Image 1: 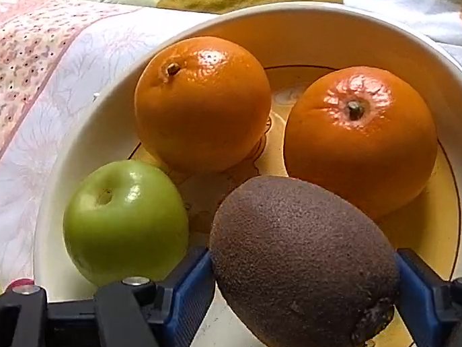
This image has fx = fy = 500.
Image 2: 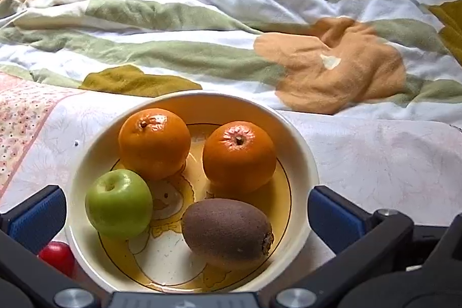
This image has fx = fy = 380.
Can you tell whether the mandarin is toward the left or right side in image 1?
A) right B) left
A)

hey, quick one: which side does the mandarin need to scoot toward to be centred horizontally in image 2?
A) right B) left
A)

